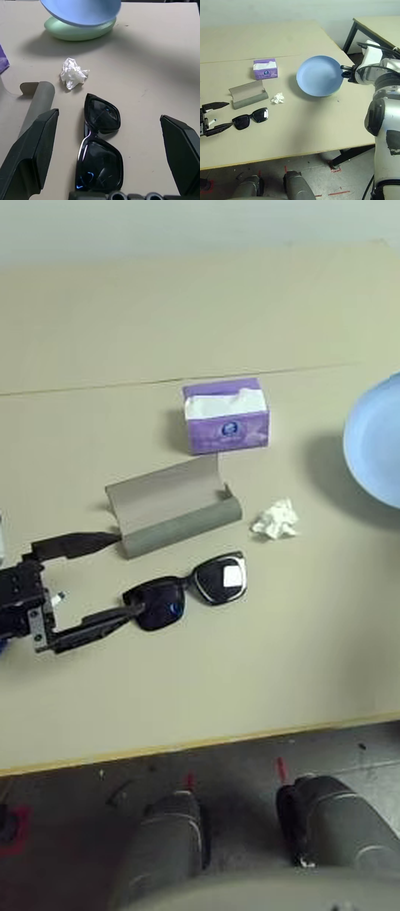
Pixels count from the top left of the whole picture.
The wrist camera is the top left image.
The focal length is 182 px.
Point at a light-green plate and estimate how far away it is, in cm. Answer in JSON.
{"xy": [80, 30], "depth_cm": 42.0}
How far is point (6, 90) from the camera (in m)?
0.31
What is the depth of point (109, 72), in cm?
35.0
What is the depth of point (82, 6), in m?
0.42
